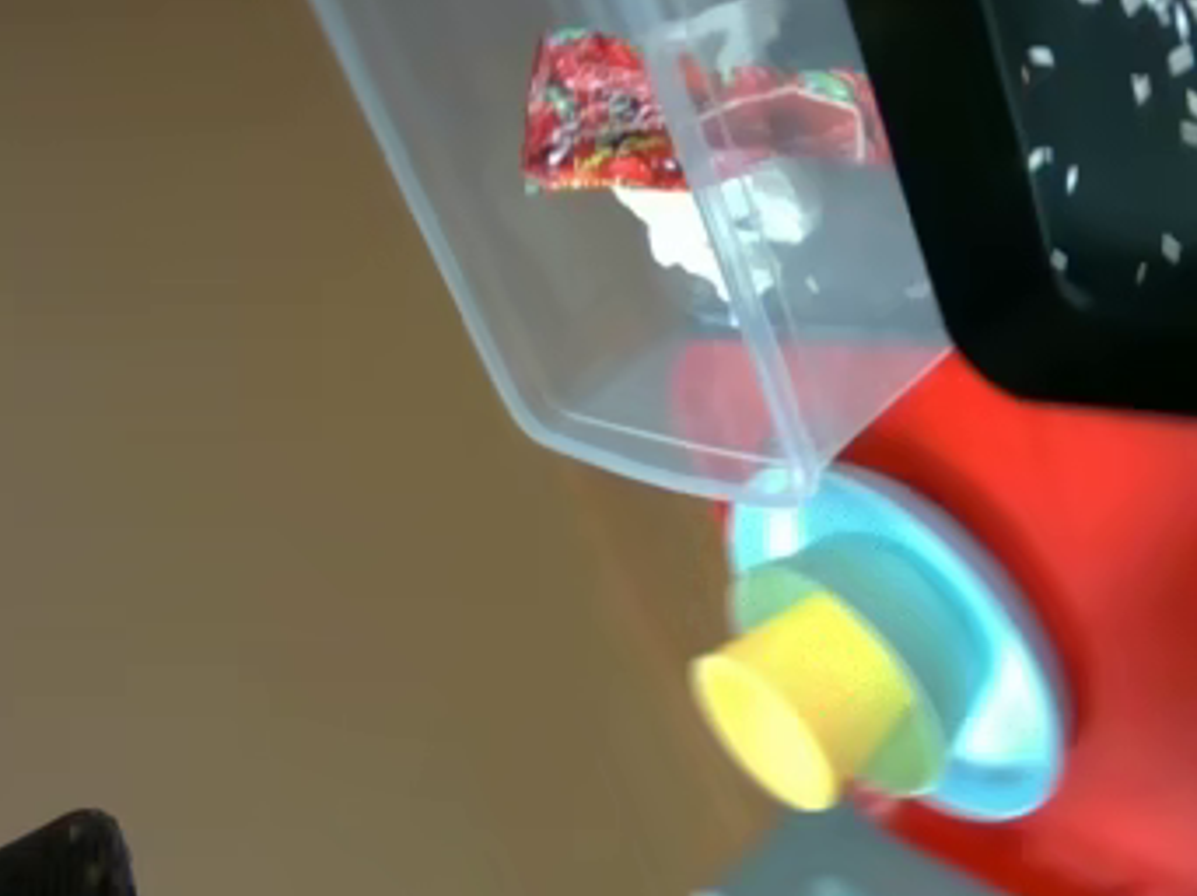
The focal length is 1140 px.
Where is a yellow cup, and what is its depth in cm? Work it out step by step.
Location: (806, 694)
Edge pixels: (743, 634), (866, 758)
Apparent size = sqrt((866 - 743)^2 + (758 - 634)^2) = 175 px
Real size: about 6.9 cm
Distance = focal length * real size / apparent size = 1140 * 6.9 / 175 = 44.9 cm
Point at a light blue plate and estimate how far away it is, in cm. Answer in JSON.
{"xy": [1002, 771], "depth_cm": 49.0}
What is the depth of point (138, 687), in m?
0.613
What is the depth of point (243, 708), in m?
0.646
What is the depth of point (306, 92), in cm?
62.6
